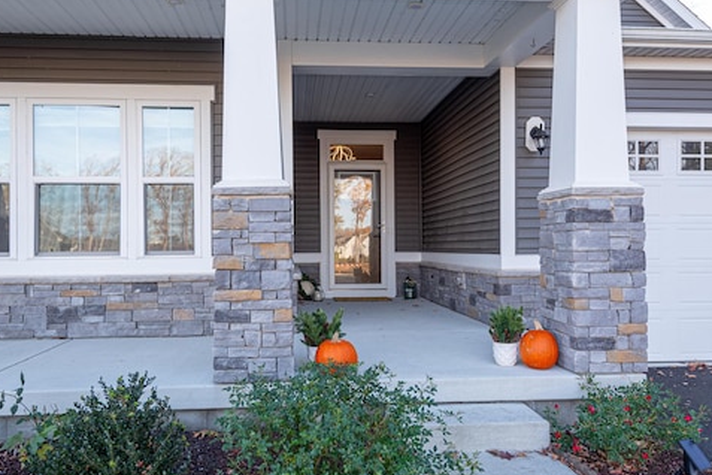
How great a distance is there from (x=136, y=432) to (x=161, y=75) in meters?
3.43

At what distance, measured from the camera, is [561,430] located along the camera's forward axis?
120 inches

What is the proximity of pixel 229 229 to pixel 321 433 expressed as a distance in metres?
1.42

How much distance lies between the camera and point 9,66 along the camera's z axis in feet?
14.6

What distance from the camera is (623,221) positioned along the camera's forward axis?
330 cm

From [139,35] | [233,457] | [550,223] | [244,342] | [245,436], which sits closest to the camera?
[245,436]

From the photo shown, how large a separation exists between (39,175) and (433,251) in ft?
14.6

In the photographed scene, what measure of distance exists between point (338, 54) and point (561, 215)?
2.55 metres

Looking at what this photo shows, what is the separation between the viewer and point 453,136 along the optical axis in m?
6.26

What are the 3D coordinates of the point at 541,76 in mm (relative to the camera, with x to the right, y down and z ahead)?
(1679, -1458, 4990)

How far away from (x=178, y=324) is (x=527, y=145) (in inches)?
135

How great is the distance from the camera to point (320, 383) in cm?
230

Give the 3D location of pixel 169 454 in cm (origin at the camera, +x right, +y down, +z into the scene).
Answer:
(-72, 84, 206)

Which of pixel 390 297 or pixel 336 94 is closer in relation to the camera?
pixel 336 94

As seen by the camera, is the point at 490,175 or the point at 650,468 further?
the point at 490,175

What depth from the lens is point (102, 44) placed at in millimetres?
4549

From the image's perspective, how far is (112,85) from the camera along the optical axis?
4.53 meters

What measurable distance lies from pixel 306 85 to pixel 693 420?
14.8 feet

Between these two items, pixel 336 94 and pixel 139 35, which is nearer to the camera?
pixel 139 35

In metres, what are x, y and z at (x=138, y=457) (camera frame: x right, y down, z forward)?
(-0.81, 0.82, 1.98)

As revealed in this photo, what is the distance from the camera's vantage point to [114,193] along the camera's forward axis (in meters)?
4.56

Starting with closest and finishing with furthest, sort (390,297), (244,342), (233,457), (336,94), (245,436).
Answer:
(245,436)
(233,457)
(244,342)
(336,94)
(390,297)

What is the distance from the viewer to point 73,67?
4.52 meters
